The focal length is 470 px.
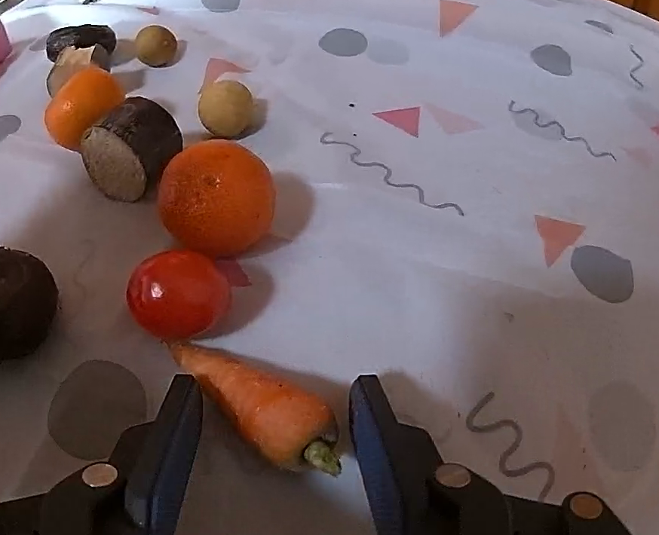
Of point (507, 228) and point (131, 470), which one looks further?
point (507, 228)

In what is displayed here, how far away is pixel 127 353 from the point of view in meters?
0.13

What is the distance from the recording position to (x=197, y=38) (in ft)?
0.86

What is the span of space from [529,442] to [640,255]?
0.348 ft

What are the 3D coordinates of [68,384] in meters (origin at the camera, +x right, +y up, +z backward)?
(-0.077, -0.036, -0.120)

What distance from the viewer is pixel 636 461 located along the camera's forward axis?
114 mm

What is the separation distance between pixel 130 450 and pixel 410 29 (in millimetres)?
286

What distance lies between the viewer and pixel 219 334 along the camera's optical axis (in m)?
0.14

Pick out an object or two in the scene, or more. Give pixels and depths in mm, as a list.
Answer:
- patterned cloth [549, 189]: 190 mm
- carrot [265, 405]: 107 mm
- dark round root [4, 303]: 111 mm

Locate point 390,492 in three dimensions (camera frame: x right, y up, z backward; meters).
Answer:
(0.012, -0.042, -0.079)

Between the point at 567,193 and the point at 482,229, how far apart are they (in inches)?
2.21

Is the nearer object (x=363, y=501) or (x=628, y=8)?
(x=363, y=501)

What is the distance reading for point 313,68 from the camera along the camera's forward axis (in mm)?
245

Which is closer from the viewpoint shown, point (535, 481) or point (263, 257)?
point (535, 481)

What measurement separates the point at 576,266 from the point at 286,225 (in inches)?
4.44

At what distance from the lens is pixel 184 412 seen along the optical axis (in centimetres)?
9.9

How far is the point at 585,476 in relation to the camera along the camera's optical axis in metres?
0.11

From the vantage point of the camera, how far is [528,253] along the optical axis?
0.17 metres
